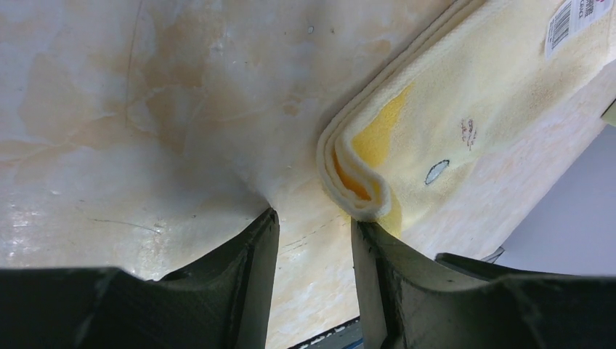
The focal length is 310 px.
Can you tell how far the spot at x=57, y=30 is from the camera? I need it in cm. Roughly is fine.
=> 7
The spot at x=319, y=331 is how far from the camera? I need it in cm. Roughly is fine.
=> 30
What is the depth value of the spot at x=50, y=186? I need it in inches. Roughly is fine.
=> 3
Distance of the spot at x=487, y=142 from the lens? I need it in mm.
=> 216
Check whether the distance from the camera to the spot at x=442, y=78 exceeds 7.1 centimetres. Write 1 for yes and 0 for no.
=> 1
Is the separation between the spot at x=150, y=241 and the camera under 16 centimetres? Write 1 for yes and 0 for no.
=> 1
